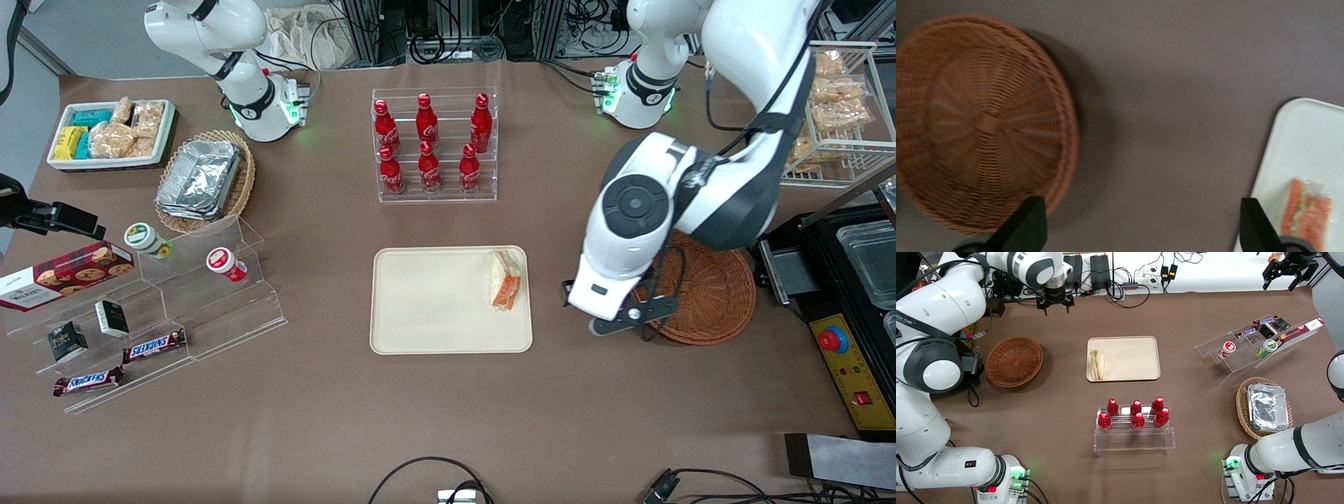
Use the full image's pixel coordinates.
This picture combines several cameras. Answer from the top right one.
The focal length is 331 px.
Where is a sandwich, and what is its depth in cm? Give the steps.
Position in the image: (1308, 207)
Edge pixels: (1285, 210), (1327, 221)
Span in pixels = √((1327 - 1285)² + (221 - 210)²) = 43 px
Actual span ≈ 4.7 cm
Distance = focal length × actual span / span in pixels = 331 × 4.7 / 43 = 36.2 cm
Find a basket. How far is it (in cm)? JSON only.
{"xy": [976, 122], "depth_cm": 46.0}
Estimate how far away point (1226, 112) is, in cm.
41.9
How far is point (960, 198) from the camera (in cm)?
47.0
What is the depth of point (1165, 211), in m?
0.449
